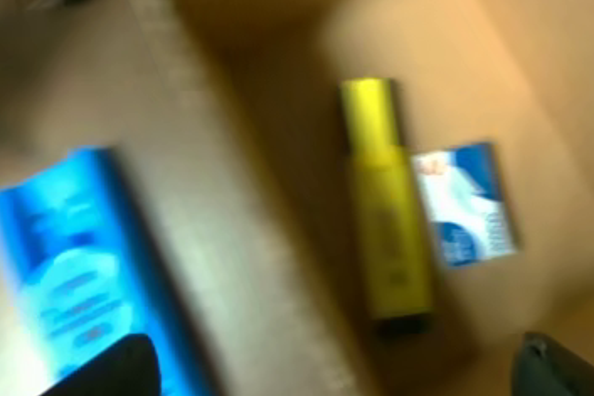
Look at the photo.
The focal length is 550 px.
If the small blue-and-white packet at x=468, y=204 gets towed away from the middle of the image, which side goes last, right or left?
left
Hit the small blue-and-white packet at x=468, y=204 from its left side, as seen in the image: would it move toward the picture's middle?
no
